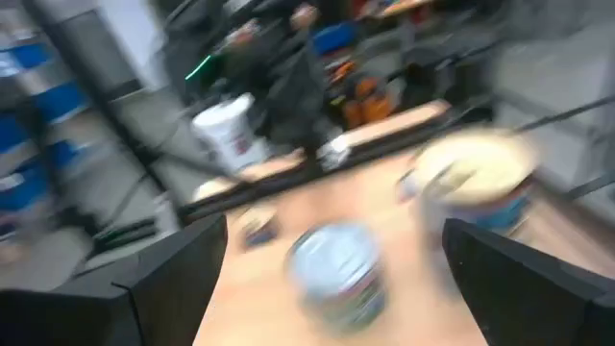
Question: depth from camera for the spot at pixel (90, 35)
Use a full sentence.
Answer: Measured from the camera, the spot at pixel (90, 35) is 3.96 meters away.

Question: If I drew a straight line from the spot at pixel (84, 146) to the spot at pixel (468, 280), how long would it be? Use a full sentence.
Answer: Taking depth into account, the spot at pixel (84, 146) and the spot at pixel (468, 280) are 4.85 meters apart.

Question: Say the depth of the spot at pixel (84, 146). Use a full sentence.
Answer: The range from the camera to the spot at pixel (84, 146) is 3.94 meters.

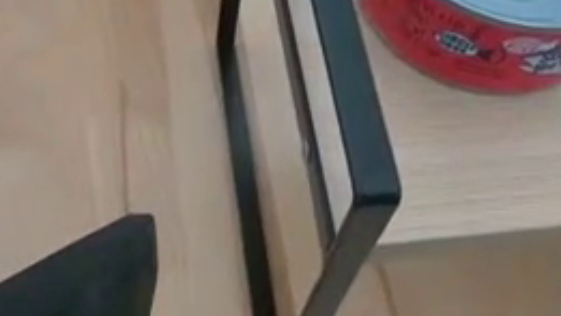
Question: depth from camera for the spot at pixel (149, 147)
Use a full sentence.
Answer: Measured from the camera, the spot at pixel (149, 147) is 0.36 meters away.

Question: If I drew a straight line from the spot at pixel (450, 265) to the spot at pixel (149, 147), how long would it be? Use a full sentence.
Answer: Taking depth into account, the spot at pixel (450, 265) and the spot at pixel (149, 147) are 0.16 meters apart.

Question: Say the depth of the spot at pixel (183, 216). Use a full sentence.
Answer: The range from the camera to the spot at pixel (183, 216) is 0.34 meters.

